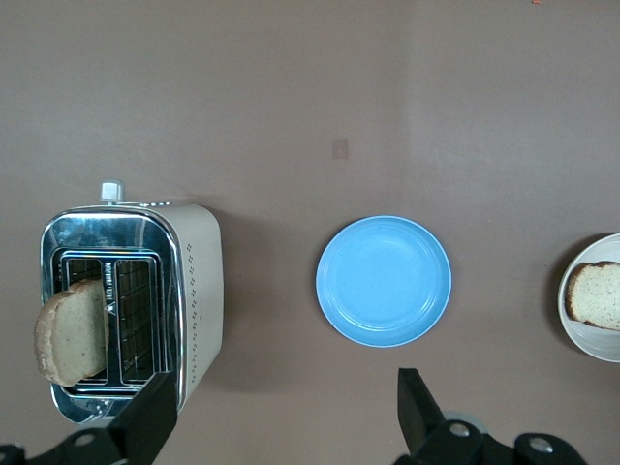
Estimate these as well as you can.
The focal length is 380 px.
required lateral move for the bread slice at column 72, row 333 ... left
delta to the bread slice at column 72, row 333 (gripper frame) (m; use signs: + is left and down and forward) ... [0.235, 0.055, 0.209]
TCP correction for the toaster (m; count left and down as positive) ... [0.156, -0.026]
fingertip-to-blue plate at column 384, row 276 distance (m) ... 0.417
